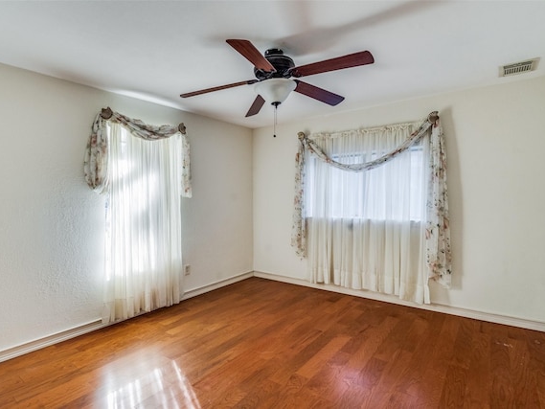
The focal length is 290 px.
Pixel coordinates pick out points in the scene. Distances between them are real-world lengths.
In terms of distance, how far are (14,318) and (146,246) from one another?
1216 mm

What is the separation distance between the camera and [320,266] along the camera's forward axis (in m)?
4.09

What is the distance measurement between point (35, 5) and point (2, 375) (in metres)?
2.49

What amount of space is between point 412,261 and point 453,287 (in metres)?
0.47

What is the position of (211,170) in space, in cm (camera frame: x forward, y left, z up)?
(409, 86, 48)

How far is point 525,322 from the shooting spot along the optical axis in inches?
114

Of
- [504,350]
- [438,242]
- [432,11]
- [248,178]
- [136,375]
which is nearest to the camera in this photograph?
[432,11]

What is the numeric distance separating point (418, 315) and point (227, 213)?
273cm

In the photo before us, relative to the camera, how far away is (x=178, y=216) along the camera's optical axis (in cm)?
359

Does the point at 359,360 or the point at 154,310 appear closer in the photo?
the point at 359,360

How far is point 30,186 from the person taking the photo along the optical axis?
2432 mm

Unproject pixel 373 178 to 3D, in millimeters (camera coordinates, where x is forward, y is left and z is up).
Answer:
(3660, -1230, 318)

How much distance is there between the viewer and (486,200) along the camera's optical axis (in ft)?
10.0

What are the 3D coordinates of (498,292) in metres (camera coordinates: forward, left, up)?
(3.02, -2.26, -0.88)

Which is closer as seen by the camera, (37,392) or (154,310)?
(37,392)

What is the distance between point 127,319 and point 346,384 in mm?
2302

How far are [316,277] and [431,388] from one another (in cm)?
217

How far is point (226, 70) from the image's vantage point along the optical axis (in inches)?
98.6

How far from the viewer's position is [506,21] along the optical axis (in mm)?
1872

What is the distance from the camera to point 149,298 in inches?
127

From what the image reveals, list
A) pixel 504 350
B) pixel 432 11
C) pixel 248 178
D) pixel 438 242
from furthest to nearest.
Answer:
pixel 248 178, pixel 438 242, pixel 504 350, pixel 432 11

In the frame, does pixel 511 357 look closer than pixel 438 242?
Yes

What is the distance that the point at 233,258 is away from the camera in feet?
14.6
